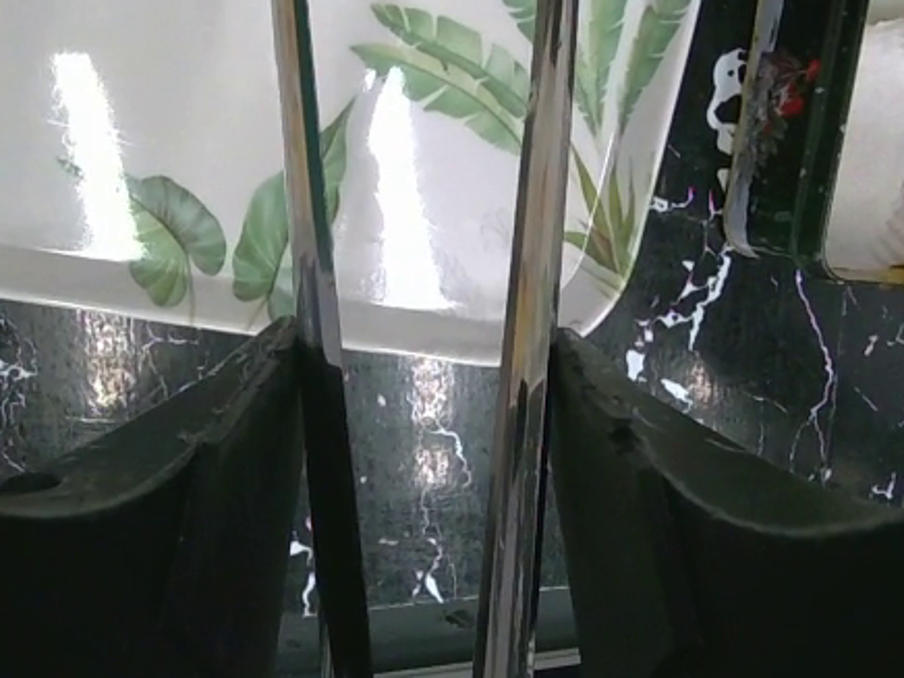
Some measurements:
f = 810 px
(1) Which side border of the image, right or left, has more space between it and the leaf-print tray located at (63, 19)?
Solution: right
(2) Would shoving the leaf-print tray located at (63, 19) leftward bring it closer to the middle of the picture?
Solution: no
